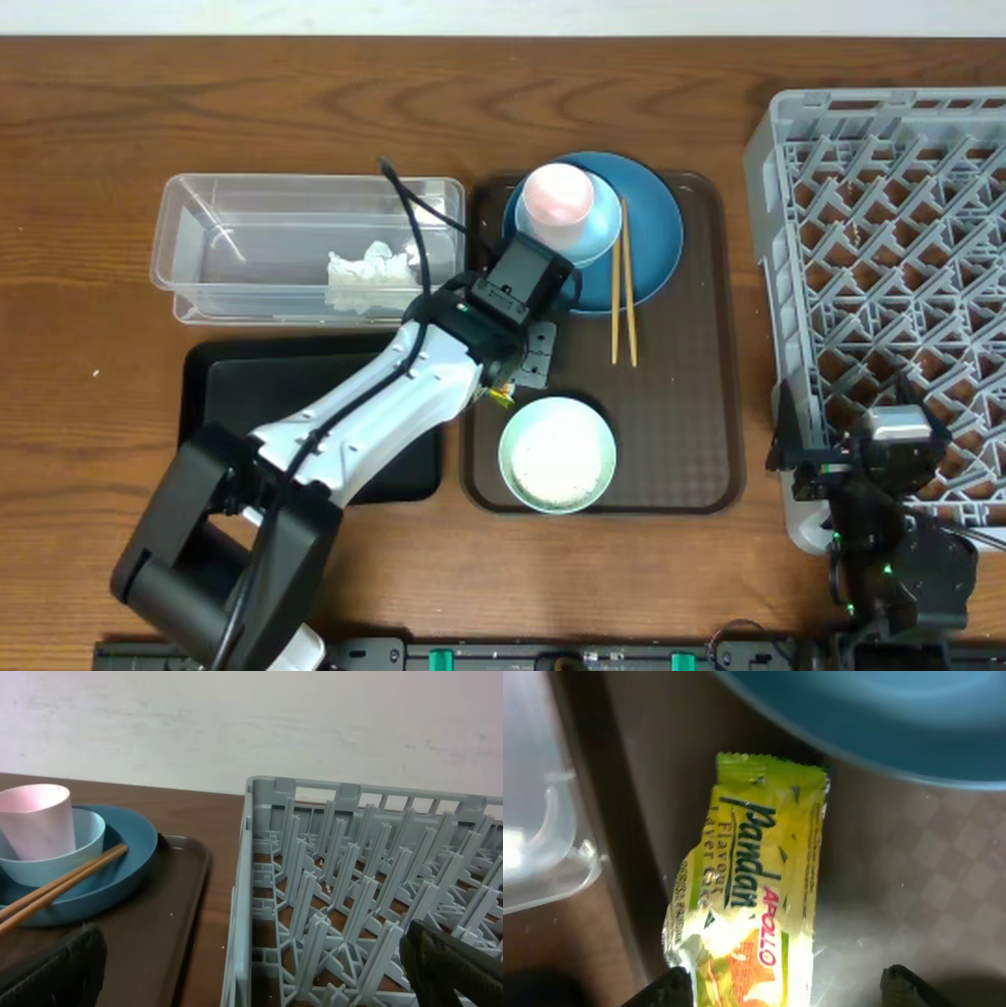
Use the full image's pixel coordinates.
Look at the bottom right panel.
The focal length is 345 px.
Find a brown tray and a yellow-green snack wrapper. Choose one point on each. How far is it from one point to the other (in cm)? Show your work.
Brown tray: at (950, 883), depth ≈ 14.2 cm
Yellow-green snack wrapper: at (749, 904), depth ≈ 13.6 cm
Offset across the image ≈ 8.2 cm
Depth offset = 14.2 - 13.6 = 0.6 cm
Straight-line distance = √(offset across the image² + depth offset²) = √(8.2² + 0.6²) = 8.2 cm
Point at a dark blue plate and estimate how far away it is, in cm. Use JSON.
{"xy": [919, 724], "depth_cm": 13.2}
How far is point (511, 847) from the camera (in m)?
0.124
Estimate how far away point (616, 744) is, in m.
0.132
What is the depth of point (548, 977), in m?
0.138
